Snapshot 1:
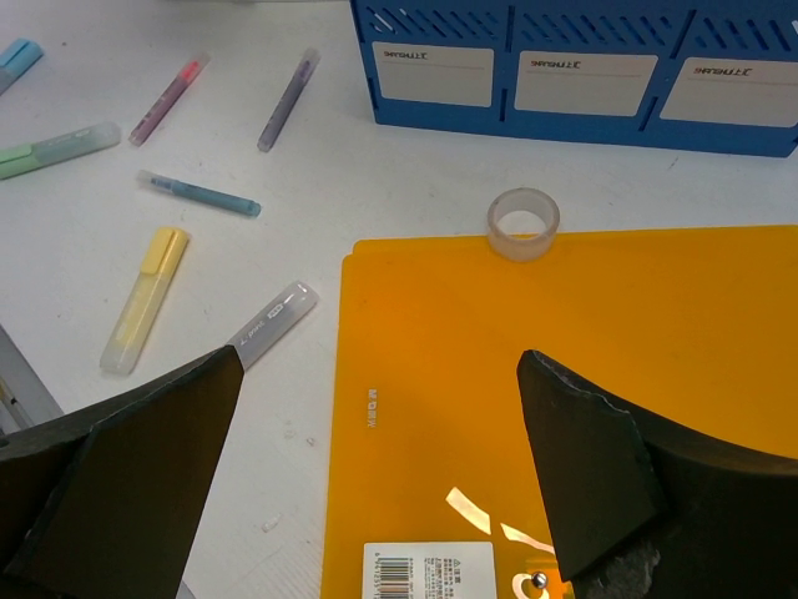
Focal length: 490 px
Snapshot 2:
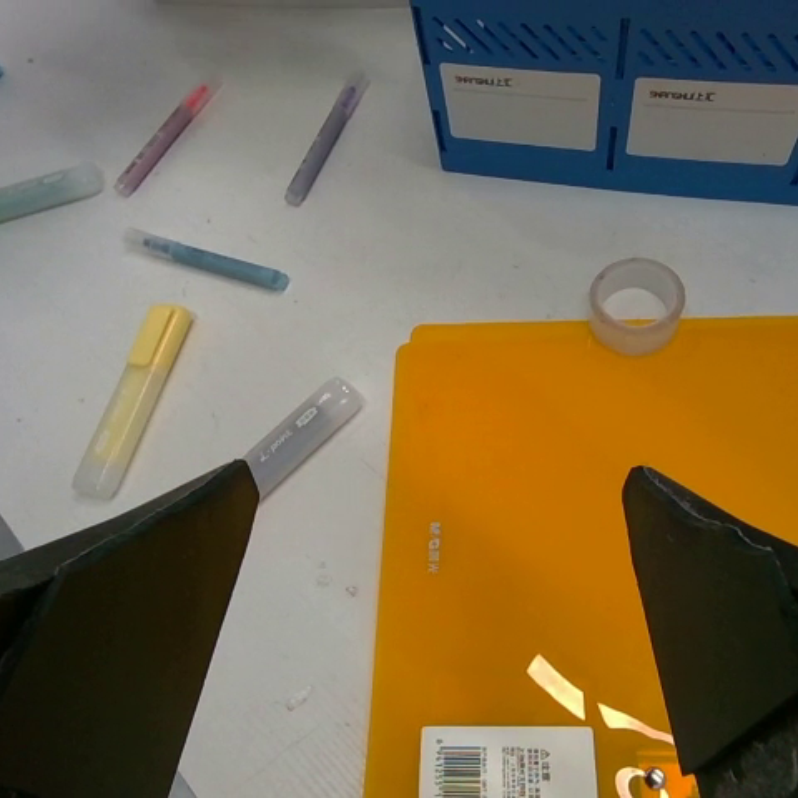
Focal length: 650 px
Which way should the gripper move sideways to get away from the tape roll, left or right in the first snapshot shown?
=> Left
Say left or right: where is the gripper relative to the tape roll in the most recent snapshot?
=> Left
